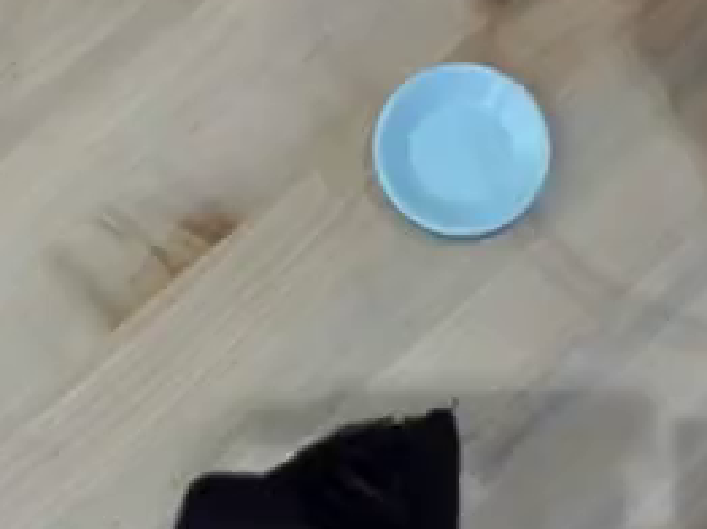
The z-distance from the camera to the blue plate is 17.5in.
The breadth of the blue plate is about 3.1in.
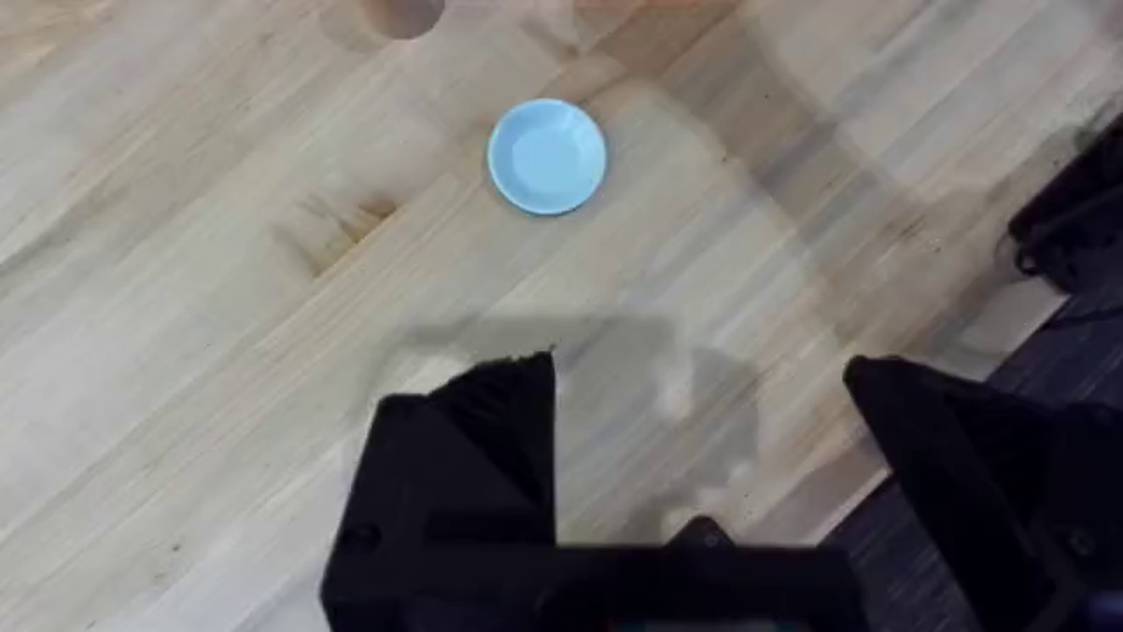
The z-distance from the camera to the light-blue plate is 17.1in.
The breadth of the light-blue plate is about 3.1in.
